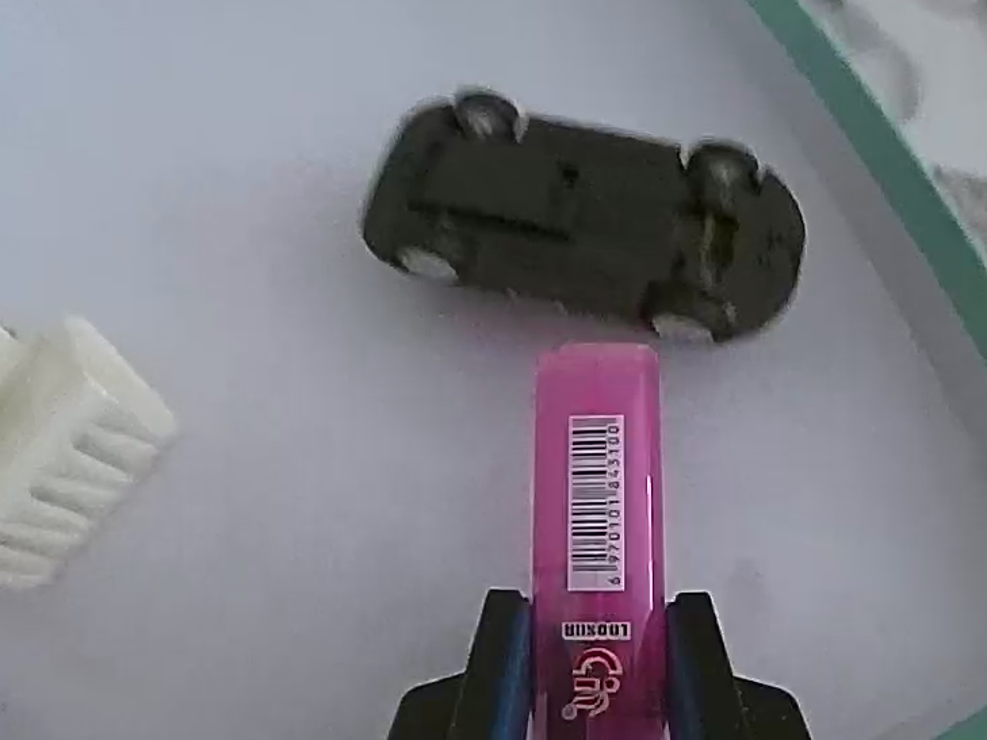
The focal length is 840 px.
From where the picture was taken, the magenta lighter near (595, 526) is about 11.9 cm away.
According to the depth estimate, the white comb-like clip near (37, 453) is 11.9 cm from the camera.
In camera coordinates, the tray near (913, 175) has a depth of 13.6 cm.
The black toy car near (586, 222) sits 13.4 cm from the camera.
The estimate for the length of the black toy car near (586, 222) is 7.4 cm.
